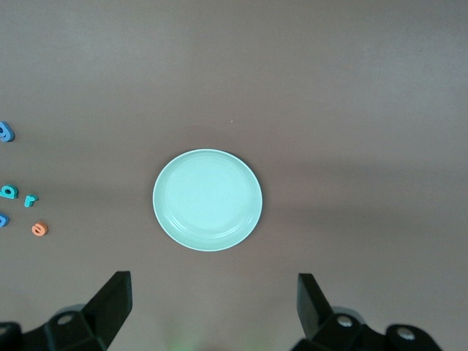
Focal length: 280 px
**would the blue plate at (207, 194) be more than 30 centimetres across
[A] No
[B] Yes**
[A] No

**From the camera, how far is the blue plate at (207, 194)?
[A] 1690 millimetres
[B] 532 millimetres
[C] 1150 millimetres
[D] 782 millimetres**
[B] 532 millimetres

